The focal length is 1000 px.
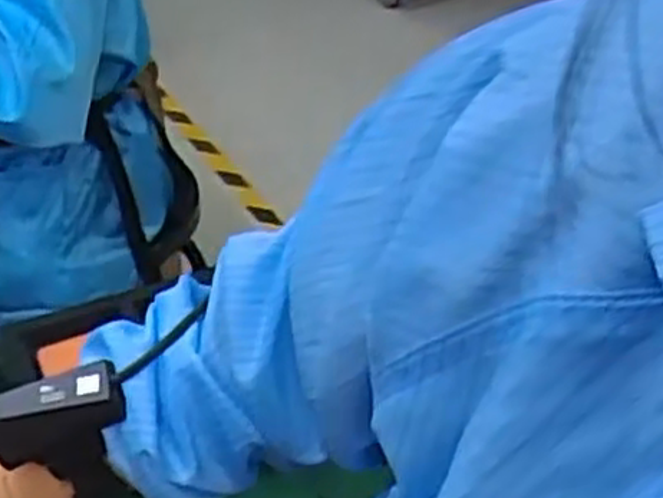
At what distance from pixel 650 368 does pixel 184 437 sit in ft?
0.901

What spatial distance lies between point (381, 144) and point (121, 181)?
0.890 m

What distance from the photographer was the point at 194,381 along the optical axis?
0.471 m

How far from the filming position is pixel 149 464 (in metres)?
0.472

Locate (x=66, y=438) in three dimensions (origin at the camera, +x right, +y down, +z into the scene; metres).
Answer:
(-0.129, 0.092, 0.472)

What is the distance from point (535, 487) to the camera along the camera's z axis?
0.264 metres

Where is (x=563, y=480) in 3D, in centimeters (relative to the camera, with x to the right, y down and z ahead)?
(5.9, 5.9, 26.0)

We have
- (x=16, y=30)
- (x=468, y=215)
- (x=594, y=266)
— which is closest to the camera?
(x=594, y=266)

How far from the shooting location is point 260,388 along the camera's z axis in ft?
1.461

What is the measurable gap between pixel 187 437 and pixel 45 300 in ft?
2.461

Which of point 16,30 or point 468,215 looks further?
point 16,30

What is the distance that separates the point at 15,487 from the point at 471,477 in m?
0.289

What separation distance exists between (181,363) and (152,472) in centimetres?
5.6

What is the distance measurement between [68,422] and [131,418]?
0.100 feet

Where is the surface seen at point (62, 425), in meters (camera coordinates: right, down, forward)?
(-0.129, 0.085, 0.467)

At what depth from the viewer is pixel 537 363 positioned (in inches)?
10.25

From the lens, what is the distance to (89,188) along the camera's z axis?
46.12 inches

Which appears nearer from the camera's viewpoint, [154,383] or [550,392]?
[550,392]

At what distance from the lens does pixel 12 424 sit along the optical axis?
46.3 centimetres

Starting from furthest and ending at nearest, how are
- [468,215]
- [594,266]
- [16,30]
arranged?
[16,30] > [468,215] > [594,266]

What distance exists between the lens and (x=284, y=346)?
450 mm

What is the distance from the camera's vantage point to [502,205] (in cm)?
27.5

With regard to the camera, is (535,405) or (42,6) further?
(42,6)
